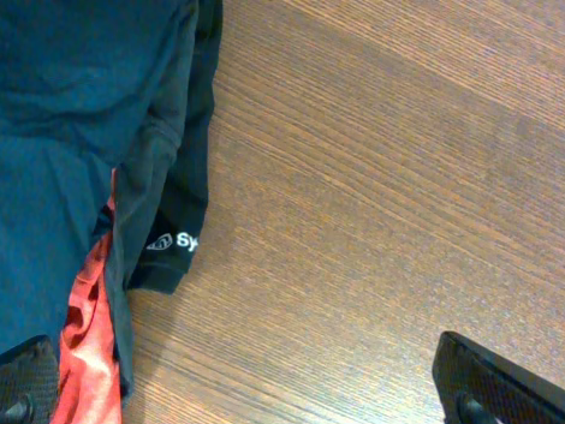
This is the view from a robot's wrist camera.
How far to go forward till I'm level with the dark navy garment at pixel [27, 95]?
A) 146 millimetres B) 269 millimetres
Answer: A)
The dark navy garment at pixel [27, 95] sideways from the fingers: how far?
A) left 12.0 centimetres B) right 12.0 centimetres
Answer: A)
